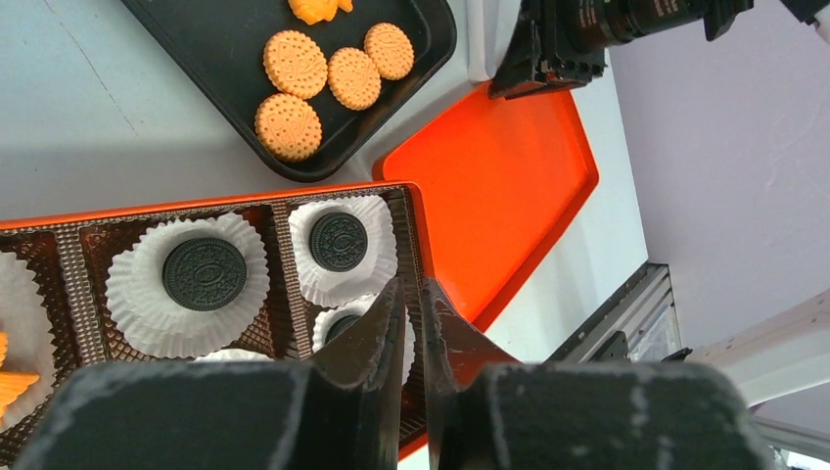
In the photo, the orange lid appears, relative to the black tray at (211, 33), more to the right.
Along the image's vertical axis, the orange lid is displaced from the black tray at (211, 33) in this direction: down.
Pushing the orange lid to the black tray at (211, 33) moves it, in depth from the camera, closer
